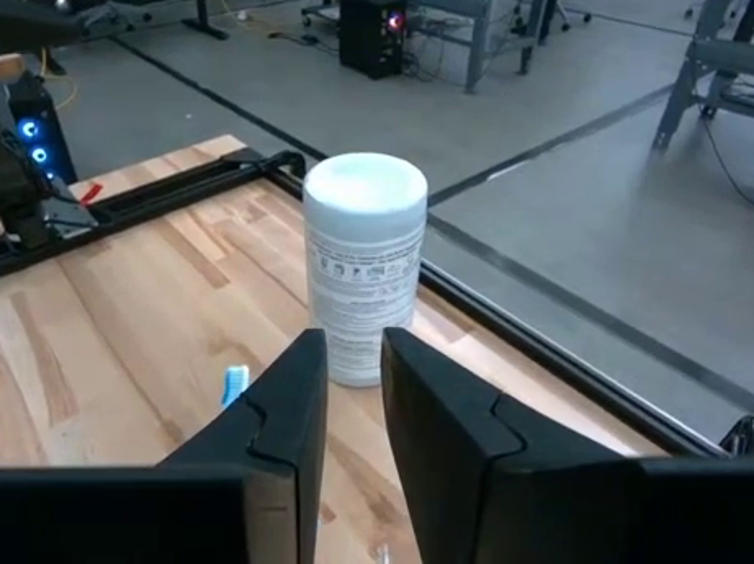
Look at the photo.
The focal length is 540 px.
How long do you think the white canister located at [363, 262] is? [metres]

Probably 0.230 metres.

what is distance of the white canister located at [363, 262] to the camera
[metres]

0.445 metres.

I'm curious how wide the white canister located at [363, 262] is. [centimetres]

roughly 9.8 centimetres

